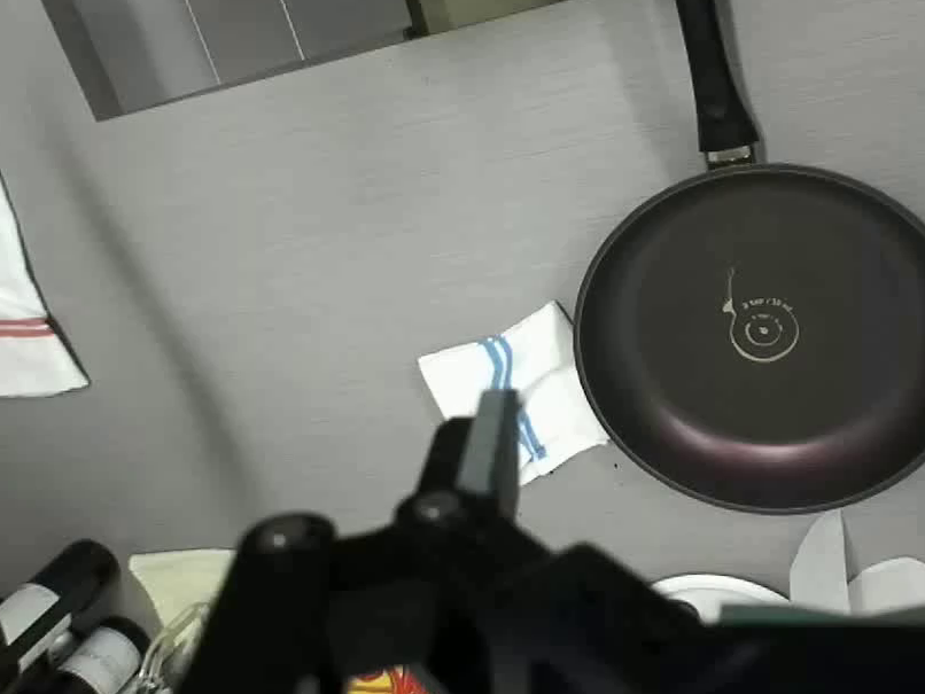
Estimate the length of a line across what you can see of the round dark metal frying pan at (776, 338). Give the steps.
Physical size ~ 25.5 cm
Edges: (576, 349), (819, 169)
Size in pixels = sqrt((819 - 576)**2 + (349 - 169)**2) = 302 px
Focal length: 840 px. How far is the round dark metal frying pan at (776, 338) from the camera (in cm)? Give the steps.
Depth = focal length * physical size / size in pixels = 840 * 25.5 / 302 = 70.9 cm
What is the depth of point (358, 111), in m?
0.745
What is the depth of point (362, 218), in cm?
79.3
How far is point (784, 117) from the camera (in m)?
0.652
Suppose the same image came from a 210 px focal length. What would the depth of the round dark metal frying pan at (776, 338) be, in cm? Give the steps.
Depth = focal length * physical size / size in pixels = 210 * 25.5 / 302 = 17.7 cm
